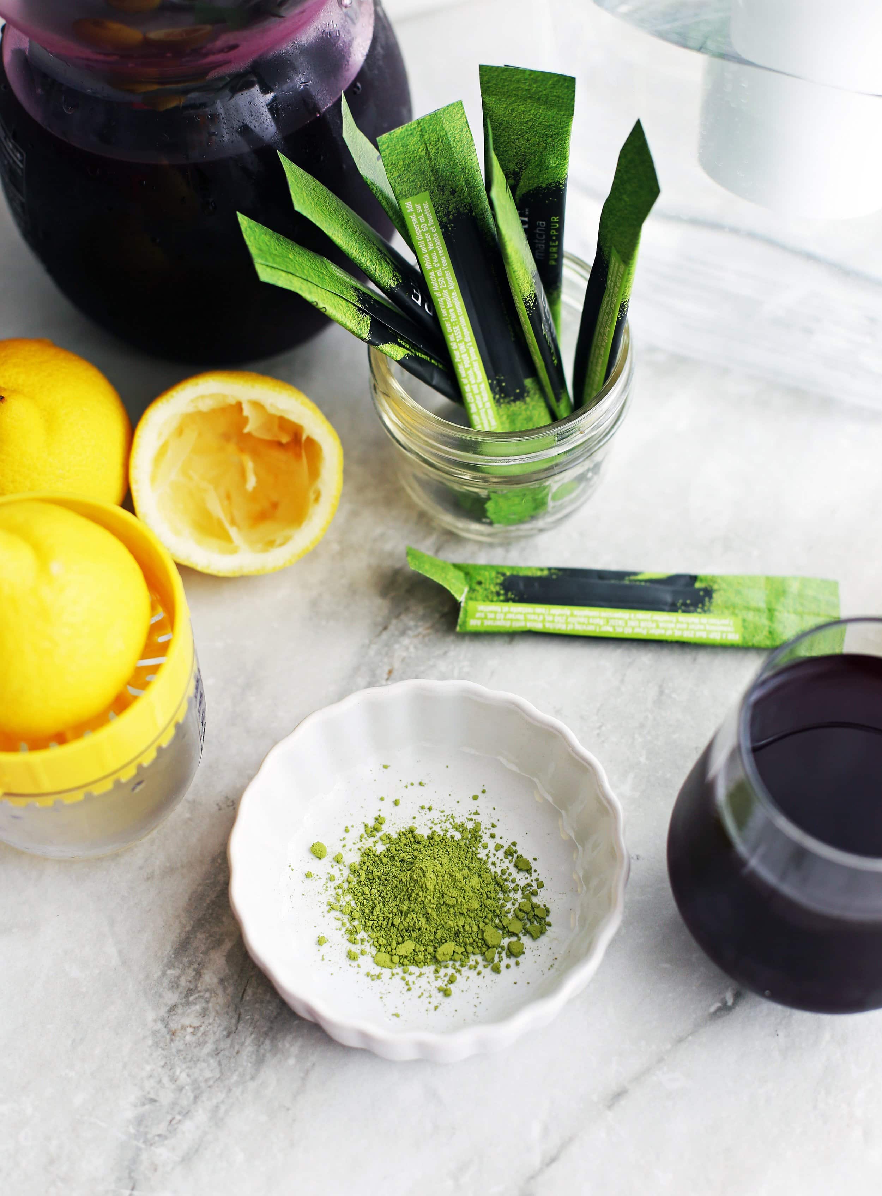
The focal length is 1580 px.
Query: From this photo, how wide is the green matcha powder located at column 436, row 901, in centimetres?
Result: 6
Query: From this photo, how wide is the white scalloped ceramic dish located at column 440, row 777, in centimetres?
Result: 11
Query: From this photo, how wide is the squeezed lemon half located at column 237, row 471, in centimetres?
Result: 7
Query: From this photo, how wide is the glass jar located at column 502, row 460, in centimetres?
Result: 7
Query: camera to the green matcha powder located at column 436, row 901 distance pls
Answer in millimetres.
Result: 429
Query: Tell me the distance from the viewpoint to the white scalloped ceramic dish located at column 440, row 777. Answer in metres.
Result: 0.45
